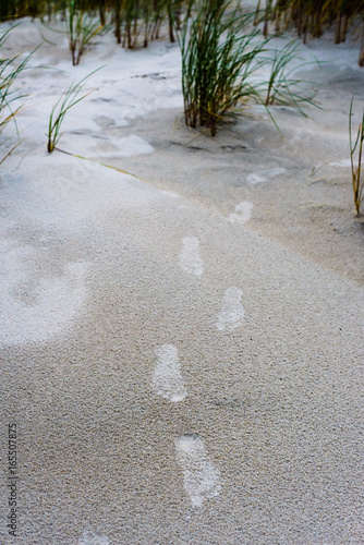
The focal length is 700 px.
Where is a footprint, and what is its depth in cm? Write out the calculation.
Location: (197, 470)
Opposite edges: (185, 435), (206, 498)
Apparent span = √((206 - 185)² + (498 - 435)²) = 66 px
True span ≈ 19.6 cm
Distance from the camera = focal length · true span / apparent span = 700 · 19.6 / 66 = 207.9 cm
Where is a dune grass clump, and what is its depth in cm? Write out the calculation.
Location: (62, 111)
Opposite edges: (47, 150), (94, 71)
Apparent span = √((94 - 47)² + (150 - 71)²) = 92 px
True span ≈ 47.0 cm
Distance from the camera = focal length · true span / apparent span = 700 · 47.0 / 92 = 357.6 cm
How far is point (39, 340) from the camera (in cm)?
234.4
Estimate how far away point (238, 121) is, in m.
3.739
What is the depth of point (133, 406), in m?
2.201
